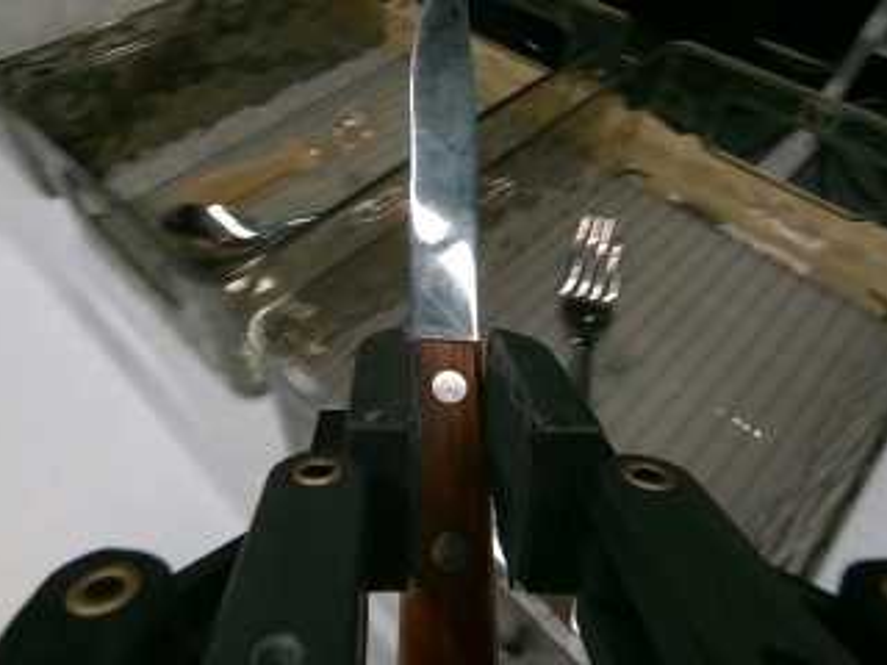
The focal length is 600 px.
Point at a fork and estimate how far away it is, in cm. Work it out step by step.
Pixel: (589, 289)
Edge pixels: (561, 298), (610, 310)
Span in the image = √((610 − 561)² + (310 − 298)²) = 50 px
Actual span ≈ 2.3 cm
Distance = focal length × actual span ÷ span in the image = 600 × 2.3 ÷ 50 = 27.6 cm
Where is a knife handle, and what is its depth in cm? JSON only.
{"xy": [447, 605], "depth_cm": 8.4}
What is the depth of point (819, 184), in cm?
27.9
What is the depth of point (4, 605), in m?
0.205
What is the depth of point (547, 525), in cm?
7.3
